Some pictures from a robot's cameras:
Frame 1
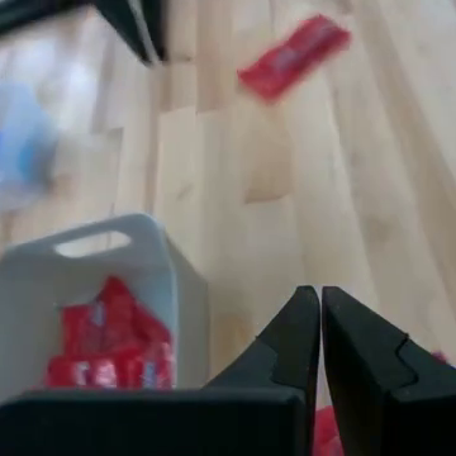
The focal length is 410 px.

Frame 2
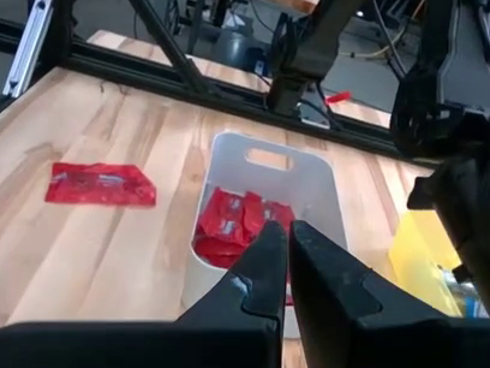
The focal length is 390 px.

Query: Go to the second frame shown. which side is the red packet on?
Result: left
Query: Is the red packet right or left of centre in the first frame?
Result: right
